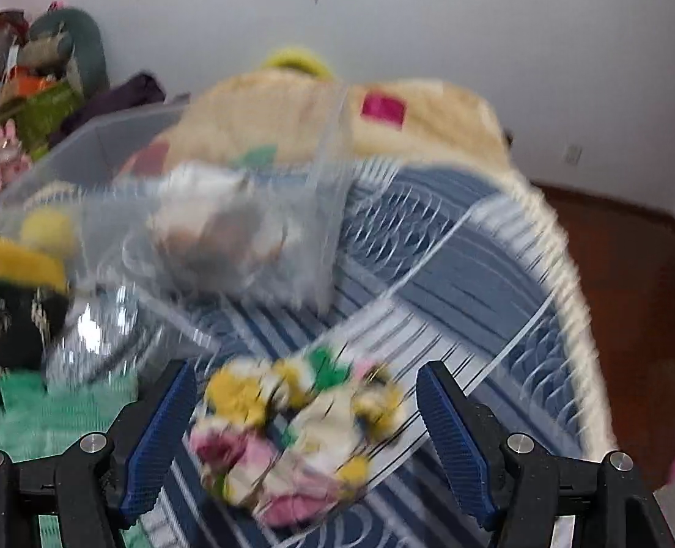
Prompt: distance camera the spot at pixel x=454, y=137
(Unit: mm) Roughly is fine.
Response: around 668 millimetres

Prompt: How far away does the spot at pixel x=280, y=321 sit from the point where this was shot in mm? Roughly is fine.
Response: around 199 millimetres

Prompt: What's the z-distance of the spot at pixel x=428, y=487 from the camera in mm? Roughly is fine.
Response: around 130 millimetres

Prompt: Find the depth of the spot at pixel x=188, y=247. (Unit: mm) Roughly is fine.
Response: around 182 millimetres

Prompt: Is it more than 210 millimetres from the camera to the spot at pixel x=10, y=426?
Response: no

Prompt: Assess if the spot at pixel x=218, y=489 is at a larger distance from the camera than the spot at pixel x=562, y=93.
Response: no

